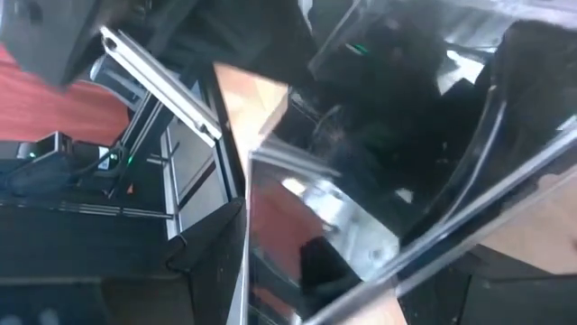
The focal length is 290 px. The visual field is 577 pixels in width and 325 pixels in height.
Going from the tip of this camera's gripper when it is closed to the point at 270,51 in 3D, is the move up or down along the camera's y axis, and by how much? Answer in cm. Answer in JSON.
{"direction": "up", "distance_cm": 7.4}

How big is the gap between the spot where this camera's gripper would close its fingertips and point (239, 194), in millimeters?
133

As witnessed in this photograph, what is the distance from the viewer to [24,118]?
1714 mm

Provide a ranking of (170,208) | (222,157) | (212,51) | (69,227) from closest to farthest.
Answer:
(212,51) < (222,157) < (69,227) < (170,208)

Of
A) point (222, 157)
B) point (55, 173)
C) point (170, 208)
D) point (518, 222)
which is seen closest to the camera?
point (518, 222)

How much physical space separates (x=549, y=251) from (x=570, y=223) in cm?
1.1

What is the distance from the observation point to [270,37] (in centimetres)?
13.9

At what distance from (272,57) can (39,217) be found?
2.022 m

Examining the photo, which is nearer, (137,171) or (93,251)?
(137,171)

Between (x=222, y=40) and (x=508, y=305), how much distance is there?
13.9 cm

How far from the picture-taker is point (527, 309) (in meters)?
0.048

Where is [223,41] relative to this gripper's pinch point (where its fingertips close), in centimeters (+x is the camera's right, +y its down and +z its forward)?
(-4.1, -7.6, 2.8)

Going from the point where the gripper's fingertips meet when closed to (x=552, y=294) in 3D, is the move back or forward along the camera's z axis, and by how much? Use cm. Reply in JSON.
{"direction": "back", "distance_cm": 6.5}

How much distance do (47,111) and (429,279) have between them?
2340mm

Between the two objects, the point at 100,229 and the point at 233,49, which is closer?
the point at 233,49

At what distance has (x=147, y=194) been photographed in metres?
1.941

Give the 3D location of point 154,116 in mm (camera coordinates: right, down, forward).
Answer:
(-177, -63, 386)

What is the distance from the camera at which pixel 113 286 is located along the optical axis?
0.034 metres

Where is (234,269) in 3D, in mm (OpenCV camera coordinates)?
(-15, 31, 84)

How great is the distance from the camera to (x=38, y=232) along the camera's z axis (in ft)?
5.118

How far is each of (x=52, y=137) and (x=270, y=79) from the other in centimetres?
40.4

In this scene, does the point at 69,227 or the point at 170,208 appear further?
the point at 170,208

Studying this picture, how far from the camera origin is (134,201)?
188.4 centimetres

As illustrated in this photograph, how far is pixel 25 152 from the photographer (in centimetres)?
37.4

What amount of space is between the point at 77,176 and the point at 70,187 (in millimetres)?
20

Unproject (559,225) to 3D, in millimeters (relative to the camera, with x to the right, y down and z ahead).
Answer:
(87, 20, 92)

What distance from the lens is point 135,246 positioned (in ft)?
5.793
